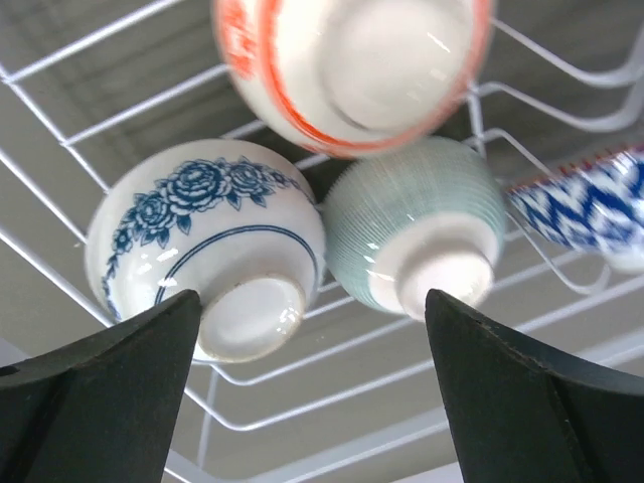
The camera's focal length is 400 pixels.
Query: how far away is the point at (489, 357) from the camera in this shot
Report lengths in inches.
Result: 3.6 in
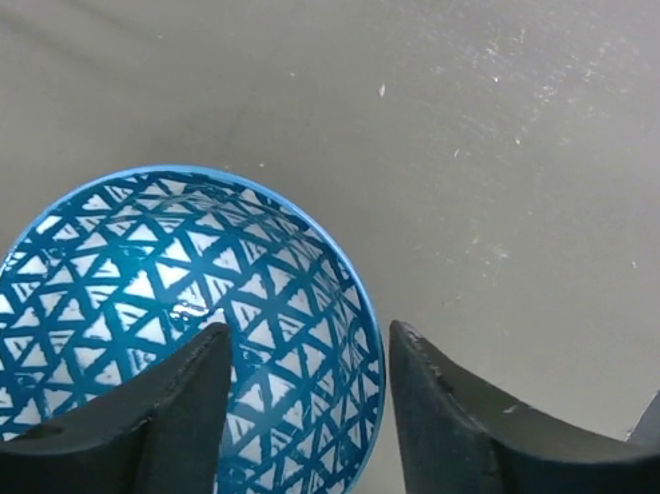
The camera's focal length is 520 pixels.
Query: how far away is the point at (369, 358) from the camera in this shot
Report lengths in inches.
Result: 5.8 in
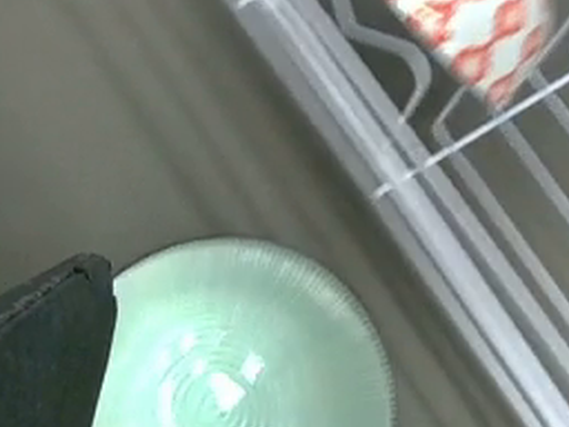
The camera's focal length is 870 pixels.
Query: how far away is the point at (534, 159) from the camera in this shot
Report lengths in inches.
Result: 15.7 in
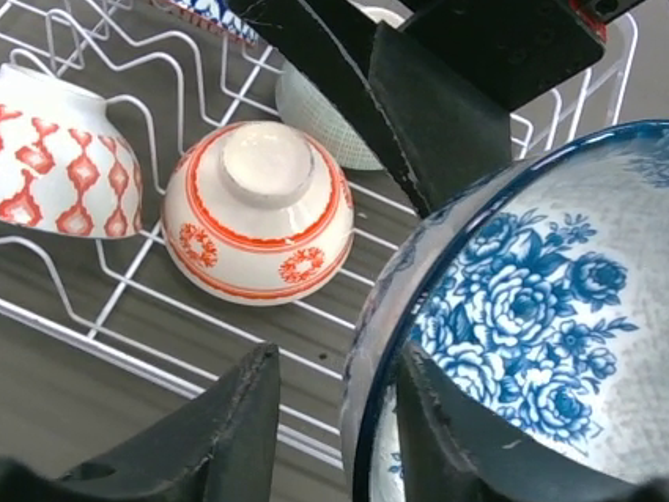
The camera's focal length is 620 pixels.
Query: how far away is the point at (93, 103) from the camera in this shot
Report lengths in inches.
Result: 11.6 in
